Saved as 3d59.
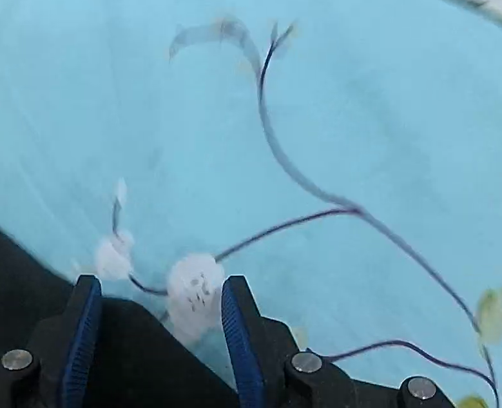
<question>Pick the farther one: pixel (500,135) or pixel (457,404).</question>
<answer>pixel (500,135)</answer>
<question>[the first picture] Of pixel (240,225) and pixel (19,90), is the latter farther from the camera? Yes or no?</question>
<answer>yes</answer>
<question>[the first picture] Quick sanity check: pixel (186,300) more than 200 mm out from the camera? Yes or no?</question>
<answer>no</answer>
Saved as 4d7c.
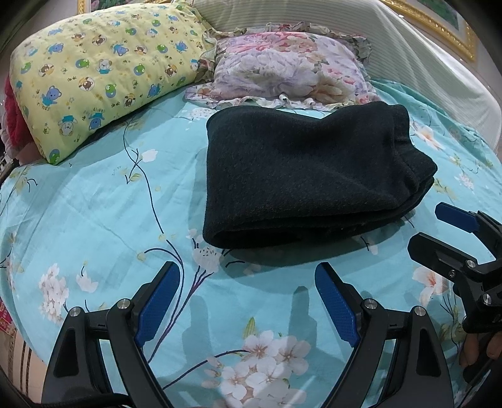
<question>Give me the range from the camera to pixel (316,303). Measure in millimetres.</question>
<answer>120 mm</answer>
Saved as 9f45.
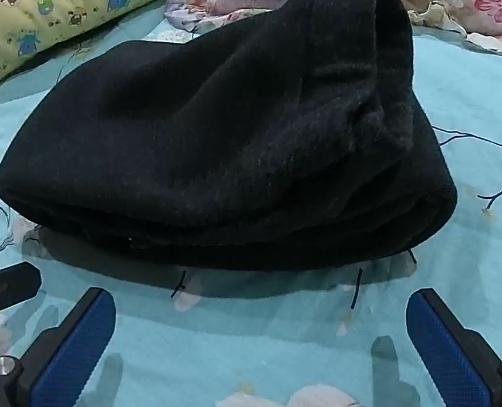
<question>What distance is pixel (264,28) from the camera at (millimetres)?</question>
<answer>148 mm</answer>
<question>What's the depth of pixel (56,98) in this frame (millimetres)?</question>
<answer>197 mm</answer>
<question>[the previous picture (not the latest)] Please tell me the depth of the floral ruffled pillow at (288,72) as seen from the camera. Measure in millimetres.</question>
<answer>322 mm</answer>
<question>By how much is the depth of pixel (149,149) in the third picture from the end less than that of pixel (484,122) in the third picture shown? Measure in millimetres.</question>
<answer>50 mm</answer>
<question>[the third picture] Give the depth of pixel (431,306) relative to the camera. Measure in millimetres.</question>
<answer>96 mm</answer>
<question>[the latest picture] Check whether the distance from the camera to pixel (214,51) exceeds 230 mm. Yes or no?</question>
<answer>no</answer>
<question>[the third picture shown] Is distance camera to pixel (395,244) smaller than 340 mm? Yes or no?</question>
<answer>yes</answer>
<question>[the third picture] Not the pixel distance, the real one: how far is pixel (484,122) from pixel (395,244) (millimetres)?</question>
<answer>133 mm</answer>
